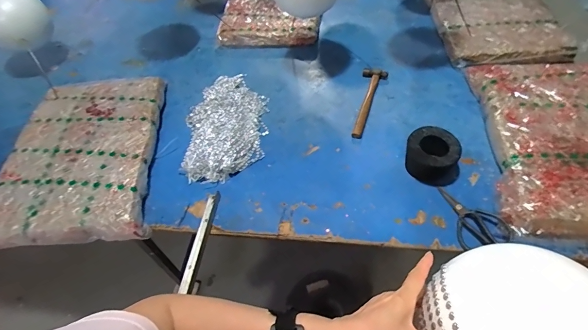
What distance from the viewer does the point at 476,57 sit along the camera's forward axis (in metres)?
1.028

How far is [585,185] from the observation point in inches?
27.51

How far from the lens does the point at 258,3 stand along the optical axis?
1331 mm

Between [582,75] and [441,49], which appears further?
[441,49]

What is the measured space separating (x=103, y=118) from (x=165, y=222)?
0.411m

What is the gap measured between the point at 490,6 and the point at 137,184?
1290 millimetres

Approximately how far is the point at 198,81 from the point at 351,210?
0.705m

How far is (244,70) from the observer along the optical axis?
1.152 m

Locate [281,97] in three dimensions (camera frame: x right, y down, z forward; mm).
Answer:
(-41, -214, 1054)

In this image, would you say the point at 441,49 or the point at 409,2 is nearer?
the point at 441,49

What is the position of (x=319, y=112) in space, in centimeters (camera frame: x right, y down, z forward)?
(7.5, -15.7, 99.9)

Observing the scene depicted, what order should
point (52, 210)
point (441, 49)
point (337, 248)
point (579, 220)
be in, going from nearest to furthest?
point (579, 220) < point (52, 210) < point (441, 49) < point (337, 248)

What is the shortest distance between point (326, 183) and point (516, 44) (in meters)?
0.761

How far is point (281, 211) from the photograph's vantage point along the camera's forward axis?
781 mm

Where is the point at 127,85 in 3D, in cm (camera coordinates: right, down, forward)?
(-53.2, -25.3, 106.6)

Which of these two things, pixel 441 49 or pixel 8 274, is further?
pixel 8 274

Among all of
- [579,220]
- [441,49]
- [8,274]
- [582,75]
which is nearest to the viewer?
[579,220]

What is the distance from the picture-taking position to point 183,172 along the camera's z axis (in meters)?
0.881

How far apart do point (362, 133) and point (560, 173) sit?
0.445m

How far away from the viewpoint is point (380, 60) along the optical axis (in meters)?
1.123

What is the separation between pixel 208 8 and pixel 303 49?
0.567 m

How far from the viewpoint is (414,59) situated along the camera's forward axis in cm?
110.4

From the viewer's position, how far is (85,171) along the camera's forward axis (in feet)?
2.776
